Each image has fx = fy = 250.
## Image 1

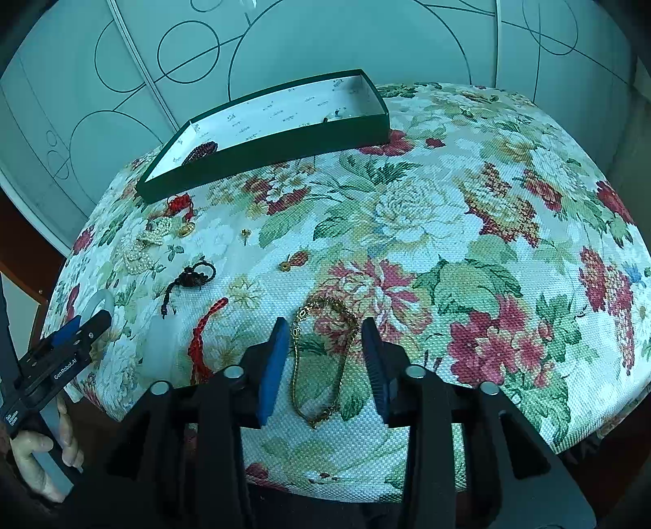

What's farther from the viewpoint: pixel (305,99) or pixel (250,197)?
pixel (305,99)

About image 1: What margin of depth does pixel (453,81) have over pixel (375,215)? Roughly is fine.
171 mm

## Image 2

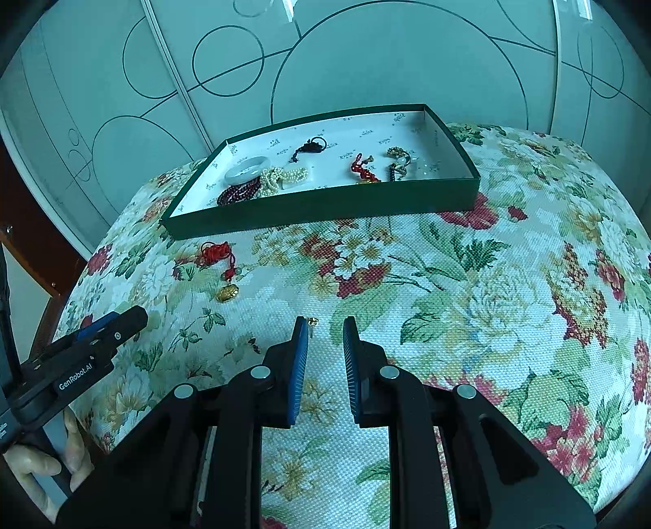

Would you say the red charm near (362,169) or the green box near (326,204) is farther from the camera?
the red charm

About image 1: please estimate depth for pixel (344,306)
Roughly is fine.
147 mm

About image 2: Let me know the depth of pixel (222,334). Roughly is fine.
174 mm

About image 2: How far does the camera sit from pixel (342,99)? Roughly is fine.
364 mm

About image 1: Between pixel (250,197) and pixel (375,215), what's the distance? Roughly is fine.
121 mm

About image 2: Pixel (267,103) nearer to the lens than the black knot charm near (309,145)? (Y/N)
N

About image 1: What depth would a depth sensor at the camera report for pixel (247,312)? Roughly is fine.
160 mm

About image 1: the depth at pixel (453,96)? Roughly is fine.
288 mm

